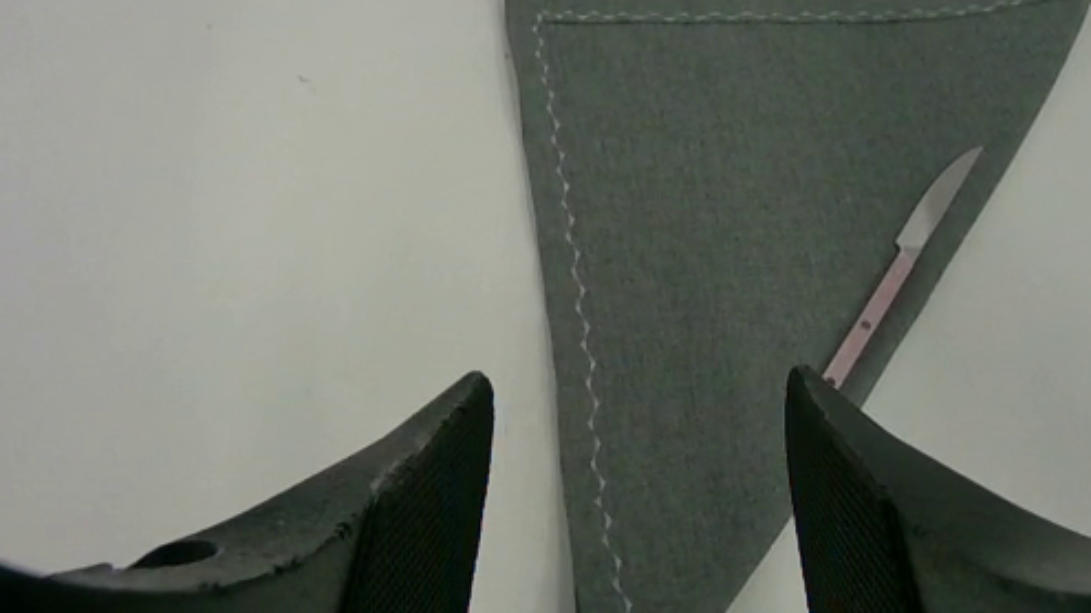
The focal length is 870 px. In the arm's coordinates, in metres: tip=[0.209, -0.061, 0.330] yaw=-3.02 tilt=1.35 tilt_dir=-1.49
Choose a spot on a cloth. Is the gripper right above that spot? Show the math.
Cloth: pixel (735, 151)
Going straight down, the gripper lands at: (531, 587)
Error right in the image ≈ 0.120 m
Error up in the image ≈ 0.273 m
Image right, in the arm's axes = (cos(yaw), sin(yaw)) = (cos(-3.02), sin(-3.02)) = (-0.993, -0.121)
Image up, in the arm's axes = (-sin(yaw), cos(yaw)) = (0.121, -0.993)
Move = error right × image right + error up × image up = 0.120 × (-0.993, -0.121) + 0.273 × (0.121, -0.993) = (-0.086, -0.286) m
New position = tip + move = (0.209, -0.061) + (-0.086, -0.286) = (0.123, -0.347) m
Distance to move = √((-0.086)² + (-0.286)²) = 0.299 m
Lined up (within 0.02 m)? 0.299 ≥ 0.02, so no
